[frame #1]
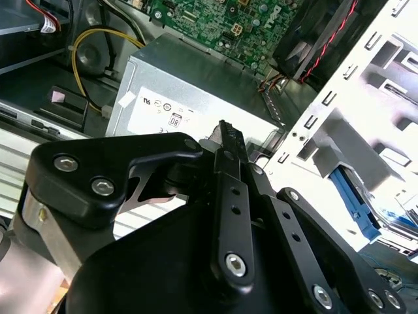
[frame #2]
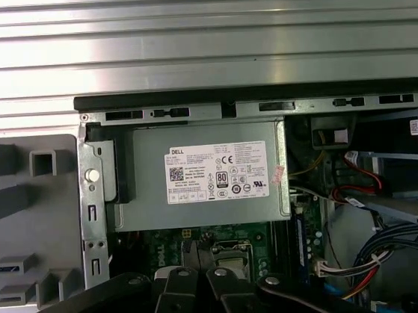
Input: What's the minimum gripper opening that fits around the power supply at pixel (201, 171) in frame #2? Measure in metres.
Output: 0.079
